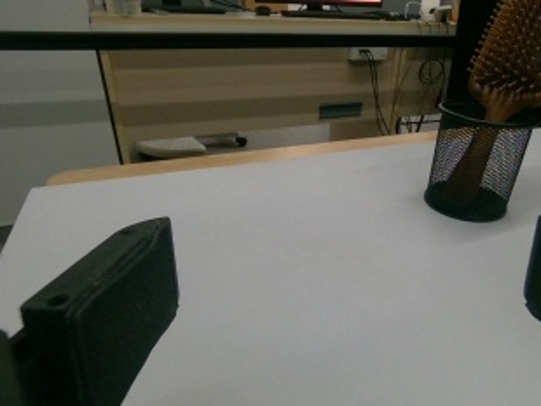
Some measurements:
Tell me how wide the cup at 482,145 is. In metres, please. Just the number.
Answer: 0.075
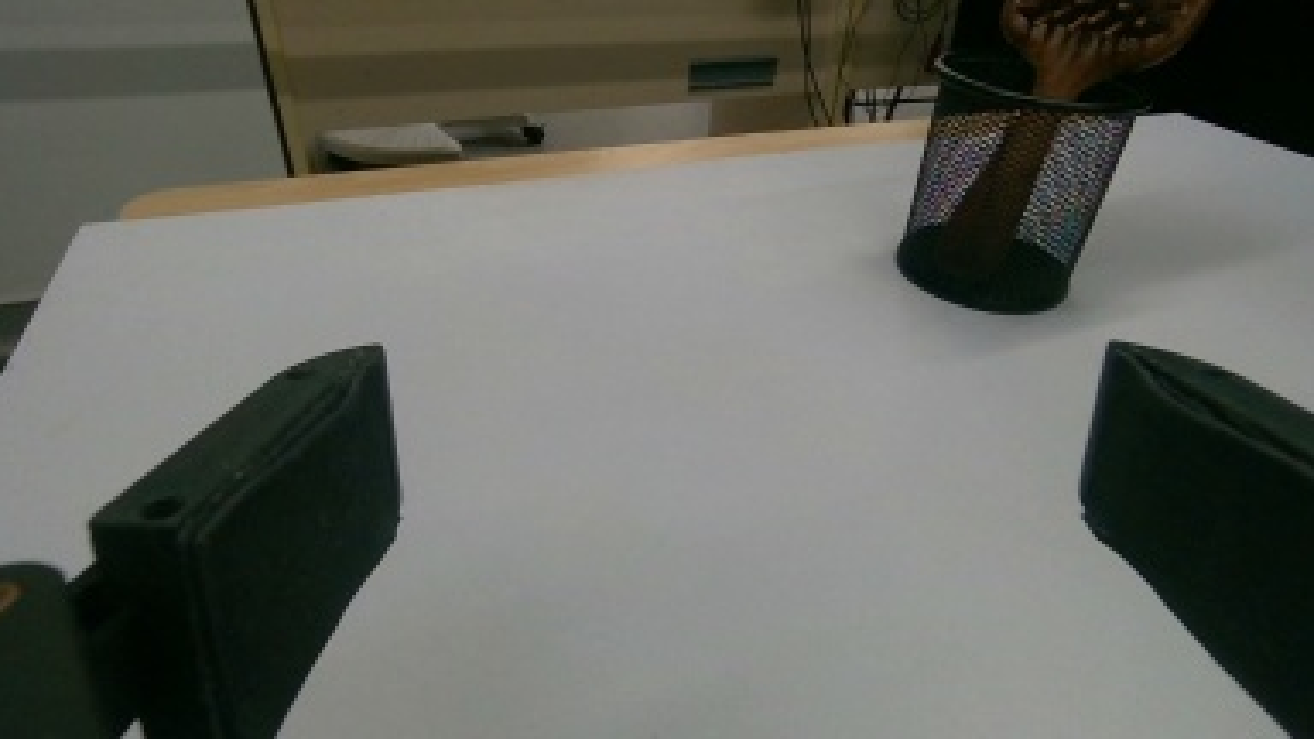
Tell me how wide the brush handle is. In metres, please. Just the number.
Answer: 0.024
